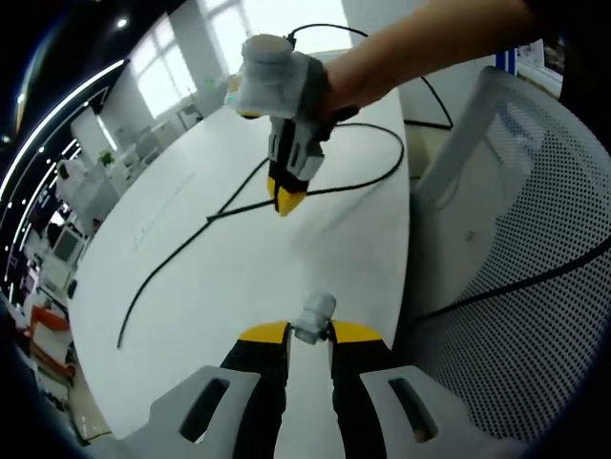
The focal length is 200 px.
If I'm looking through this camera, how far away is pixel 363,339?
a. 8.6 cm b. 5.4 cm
a.
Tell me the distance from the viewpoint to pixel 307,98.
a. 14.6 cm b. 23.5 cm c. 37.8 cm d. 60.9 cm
a.
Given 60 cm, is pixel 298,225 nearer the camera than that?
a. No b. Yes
b.
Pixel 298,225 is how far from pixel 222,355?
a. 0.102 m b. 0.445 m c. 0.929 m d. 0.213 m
d.
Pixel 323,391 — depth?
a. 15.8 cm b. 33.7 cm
a.
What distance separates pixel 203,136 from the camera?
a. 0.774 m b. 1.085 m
a.
